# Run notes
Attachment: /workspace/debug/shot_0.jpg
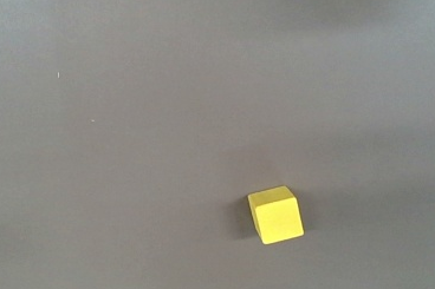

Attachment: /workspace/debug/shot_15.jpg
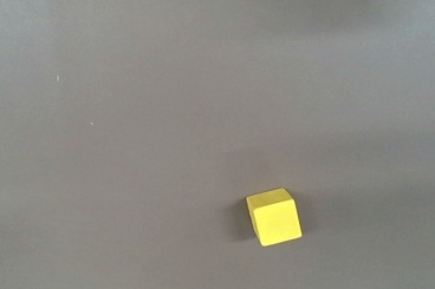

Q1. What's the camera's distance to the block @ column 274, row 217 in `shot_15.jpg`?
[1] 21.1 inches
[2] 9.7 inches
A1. 1

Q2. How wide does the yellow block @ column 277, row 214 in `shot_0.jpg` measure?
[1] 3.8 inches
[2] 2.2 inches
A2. 2

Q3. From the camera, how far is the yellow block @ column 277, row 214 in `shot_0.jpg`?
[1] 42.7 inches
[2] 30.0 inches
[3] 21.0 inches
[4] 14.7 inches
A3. 3

